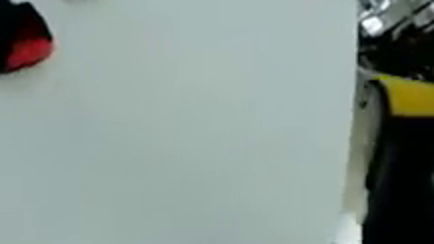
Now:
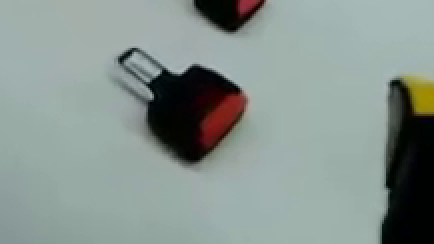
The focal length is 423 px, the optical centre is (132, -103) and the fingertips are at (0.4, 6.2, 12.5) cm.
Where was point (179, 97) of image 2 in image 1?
[5, 18]
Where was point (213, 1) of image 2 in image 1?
out of view
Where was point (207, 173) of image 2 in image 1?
out of view
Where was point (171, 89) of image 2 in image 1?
[2, 9]
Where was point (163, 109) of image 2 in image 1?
out of view
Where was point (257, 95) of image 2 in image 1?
[62, 50]
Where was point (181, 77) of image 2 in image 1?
[14, 5]
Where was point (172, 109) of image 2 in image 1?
out of view
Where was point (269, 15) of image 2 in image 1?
out of view
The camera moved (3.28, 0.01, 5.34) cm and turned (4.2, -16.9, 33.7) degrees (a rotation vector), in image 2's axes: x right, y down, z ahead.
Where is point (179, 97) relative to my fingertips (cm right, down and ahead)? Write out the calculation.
Same point in image 1: (5, 18)
Lens distortion: too large to triangulate
Depth: about 22.8 cm
Right of the camera: about 2.7 cm
Down from the camera: about 11.7 cm
Offset = (right, down, depth) - fingertips = (2.7, 11.7, 22.8) - (0.4, 6.2, 12.5) = (2.3, 5.5, 10.3) cm
If I closed now, would that point be between the fingertips? no
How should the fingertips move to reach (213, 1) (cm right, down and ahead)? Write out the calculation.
Same point in image 1: out of view, so can't triangulate
Depth: about 31.0 cm
Right of the camera: about 6.1 cm
Down from the camera: about 7.9 cm
Offset = (right, down, depth) - fingertips = (6.1, 7.9, 31.0) - (0.4, 6.2, 12.5) = (5.7, 1.7, 18.5) cm
If I closed now, would that point be between the fingertips? no
